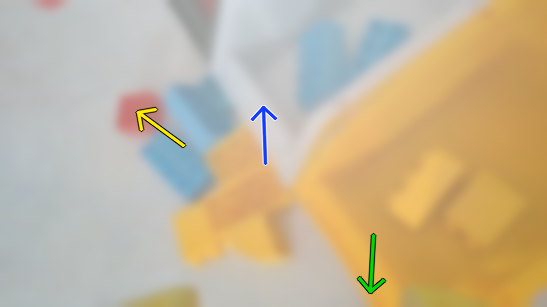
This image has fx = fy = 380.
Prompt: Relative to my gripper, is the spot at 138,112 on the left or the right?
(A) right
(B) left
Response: (B) left

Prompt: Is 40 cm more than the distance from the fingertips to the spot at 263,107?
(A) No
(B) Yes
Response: (B) Yes

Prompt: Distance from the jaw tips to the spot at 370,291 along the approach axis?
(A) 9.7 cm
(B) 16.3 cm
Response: (A) 9.7 cm

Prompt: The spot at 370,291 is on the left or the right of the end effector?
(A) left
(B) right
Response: (B) right

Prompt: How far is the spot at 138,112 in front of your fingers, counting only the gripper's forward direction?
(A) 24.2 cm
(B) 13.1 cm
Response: (A) 24.2 cm

